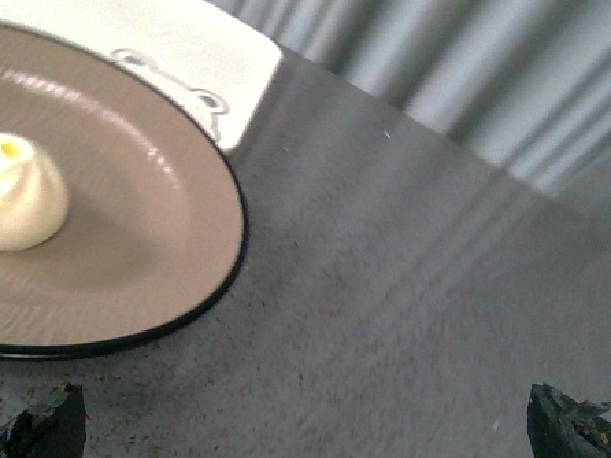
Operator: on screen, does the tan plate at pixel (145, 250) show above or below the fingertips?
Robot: Above
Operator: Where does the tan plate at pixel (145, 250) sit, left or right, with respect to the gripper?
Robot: Left
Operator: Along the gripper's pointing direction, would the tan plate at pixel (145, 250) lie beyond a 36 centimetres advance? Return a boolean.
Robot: False
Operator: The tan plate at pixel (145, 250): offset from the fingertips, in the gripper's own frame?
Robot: Left 6.0 centimetres, down 5.2 centimetres, forward 16.2 centimetres
